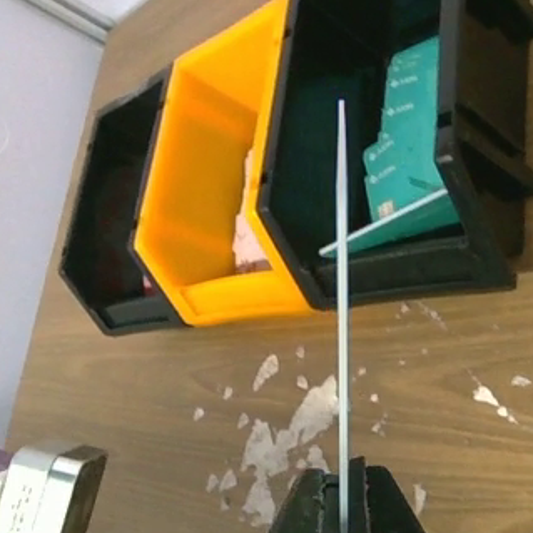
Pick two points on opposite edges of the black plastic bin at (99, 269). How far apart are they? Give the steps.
Physical span ≈ 18.2 cm
Edges: (110, 104), (123, 332)
Span in the image = √((123 - 110)² + (332 - 104)²) = 228 px
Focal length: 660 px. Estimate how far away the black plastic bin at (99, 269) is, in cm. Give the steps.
Distance = focal length · physical span / span in the image = 660 · 18.2 / 228 = 52.7 cm
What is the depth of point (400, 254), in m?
0.303
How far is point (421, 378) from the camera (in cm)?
33.1
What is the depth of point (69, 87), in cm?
81.9
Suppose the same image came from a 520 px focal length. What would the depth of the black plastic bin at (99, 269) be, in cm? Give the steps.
Distance = focal length · physical span / span in the image = 520 · 18.2 / 228 = 41.5 cm
